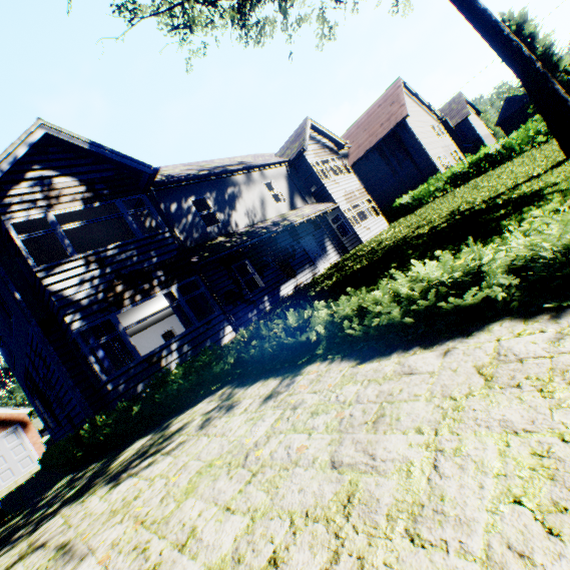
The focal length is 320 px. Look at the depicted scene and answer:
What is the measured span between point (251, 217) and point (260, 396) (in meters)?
12.4

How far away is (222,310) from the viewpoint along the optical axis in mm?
12803

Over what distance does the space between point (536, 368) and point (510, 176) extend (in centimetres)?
1299

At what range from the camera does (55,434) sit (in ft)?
48.6

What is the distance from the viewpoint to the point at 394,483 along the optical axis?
1.95 metres

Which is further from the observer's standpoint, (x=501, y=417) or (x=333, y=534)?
(x=501, y=417)

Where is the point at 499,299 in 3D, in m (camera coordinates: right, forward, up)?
(2.02, 3.03, -0.13)

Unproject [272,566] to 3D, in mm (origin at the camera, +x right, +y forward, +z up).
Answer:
(-68, 1875, -1592)

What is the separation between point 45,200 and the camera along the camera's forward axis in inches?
369

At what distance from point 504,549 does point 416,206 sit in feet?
86.5

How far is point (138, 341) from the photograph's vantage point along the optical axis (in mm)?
20084

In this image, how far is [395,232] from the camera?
49.4 ft

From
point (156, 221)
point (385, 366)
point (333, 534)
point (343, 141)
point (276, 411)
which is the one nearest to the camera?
point (333, 534)

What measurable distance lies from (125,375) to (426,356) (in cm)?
824

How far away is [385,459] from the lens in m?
2.18

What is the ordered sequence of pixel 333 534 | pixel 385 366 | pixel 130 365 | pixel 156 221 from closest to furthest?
1. pixel 333 534
2. pixel 385 366
3. pixel 130 365
4. pixel 156 221

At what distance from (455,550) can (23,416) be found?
28661 millimetres

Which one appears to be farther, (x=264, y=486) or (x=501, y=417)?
(x=264, y=486)

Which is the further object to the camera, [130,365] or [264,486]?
[130,365]

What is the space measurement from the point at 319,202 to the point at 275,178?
3.00 meters

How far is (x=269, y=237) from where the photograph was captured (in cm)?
1450

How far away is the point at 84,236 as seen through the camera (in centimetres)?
1817

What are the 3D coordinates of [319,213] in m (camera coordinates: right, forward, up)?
(1.82, 17.01, 3.84)
